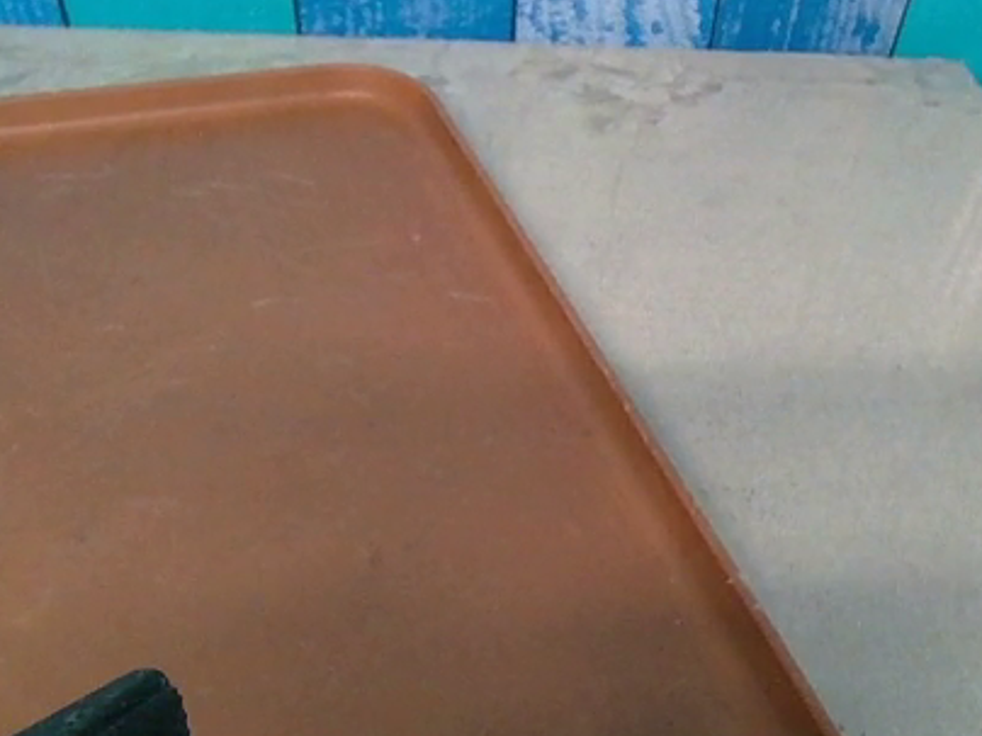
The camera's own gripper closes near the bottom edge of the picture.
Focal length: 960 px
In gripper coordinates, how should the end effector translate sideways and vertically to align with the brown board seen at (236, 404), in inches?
4.3 inches to the left / 1.8 inches down

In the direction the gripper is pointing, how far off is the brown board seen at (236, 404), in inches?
5.9 inches

